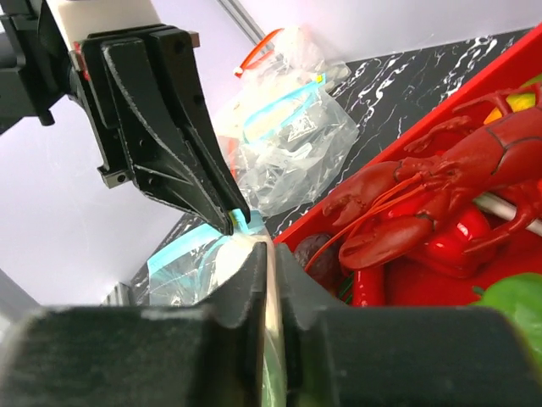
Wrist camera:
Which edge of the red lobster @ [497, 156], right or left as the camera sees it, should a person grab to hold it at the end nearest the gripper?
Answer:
Left.
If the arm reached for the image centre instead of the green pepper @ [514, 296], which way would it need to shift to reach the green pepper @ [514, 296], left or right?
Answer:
Right.
